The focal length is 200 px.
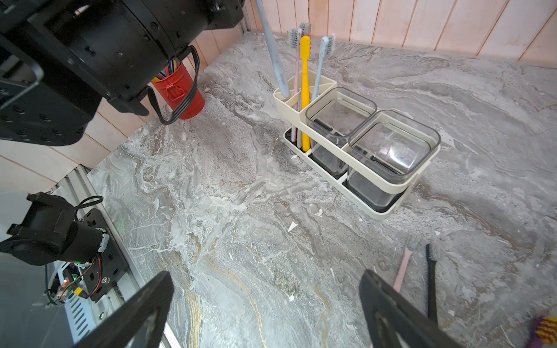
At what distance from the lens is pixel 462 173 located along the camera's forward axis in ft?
0.98

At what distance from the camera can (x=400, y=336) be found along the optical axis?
0.07m

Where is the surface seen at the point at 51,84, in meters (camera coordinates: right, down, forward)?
(-0.152, -0.057, 0.136)

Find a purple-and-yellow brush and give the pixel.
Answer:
[542,333]

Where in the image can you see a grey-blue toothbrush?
[273,51]

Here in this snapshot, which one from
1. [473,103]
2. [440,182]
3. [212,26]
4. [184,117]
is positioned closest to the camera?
[212,26]

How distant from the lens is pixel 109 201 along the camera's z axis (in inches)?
18.85

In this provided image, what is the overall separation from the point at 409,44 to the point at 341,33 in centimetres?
18.9

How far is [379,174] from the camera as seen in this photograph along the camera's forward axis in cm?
23.1

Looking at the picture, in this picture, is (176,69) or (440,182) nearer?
(440,182)

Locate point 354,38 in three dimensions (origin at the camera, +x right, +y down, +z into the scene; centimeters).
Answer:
(25.3, -36.1, 56.4)

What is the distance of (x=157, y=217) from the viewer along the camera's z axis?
1.361 ft

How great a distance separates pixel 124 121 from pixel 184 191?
37.4cm

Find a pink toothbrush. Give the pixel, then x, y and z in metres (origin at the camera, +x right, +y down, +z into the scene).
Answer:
[402, 271], at (0.179, 0.123, 0.255)

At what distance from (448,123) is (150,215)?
1.980 ft

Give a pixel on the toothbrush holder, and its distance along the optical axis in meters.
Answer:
(400, 188), 0.218 meters

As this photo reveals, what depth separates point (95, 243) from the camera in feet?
1.25

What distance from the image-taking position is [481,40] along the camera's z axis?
1.316 feet

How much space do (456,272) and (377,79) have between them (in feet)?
1.23

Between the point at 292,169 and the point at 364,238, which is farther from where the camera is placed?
the point at 292,169

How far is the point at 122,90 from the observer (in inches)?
5.89
